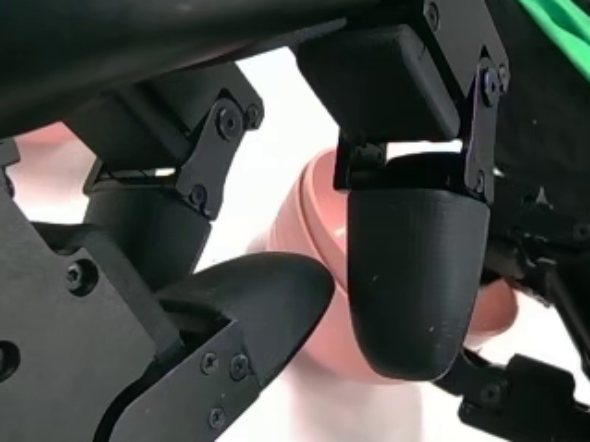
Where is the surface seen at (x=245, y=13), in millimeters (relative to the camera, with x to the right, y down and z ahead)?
(-5, -22, 78)

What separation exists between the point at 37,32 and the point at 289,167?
37.3cm

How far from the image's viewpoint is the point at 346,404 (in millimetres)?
336

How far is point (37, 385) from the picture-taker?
89 mm

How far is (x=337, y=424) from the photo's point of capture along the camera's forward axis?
12.79 inches

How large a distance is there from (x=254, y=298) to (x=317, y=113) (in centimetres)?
38.9

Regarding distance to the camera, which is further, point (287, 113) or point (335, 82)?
point (287, 113)

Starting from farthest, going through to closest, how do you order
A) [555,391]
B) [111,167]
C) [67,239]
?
1. [555,391]
2. [111,167]
3. [67,239]

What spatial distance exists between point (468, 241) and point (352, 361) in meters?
0.181

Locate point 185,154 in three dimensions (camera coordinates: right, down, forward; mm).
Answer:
(-21, -13, 148)

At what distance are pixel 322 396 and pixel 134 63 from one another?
0.276 meters

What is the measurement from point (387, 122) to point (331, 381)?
22.2 cm

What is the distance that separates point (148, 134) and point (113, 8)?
7.6cm

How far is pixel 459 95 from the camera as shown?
0.438 ft

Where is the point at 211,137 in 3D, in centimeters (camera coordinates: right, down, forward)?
(-1.6, -1.7, 15.3)

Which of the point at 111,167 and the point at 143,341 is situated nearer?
the point at 143,341

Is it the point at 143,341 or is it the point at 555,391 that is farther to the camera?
the point at 555,391

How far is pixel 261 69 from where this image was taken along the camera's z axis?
0.490 metres

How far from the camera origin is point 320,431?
0.315 metres

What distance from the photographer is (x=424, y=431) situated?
359 millimetres

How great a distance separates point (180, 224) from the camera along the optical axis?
147 mm

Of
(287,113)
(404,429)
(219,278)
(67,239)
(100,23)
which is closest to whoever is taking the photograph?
(100,23)

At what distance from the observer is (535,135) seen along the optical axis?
0.880m
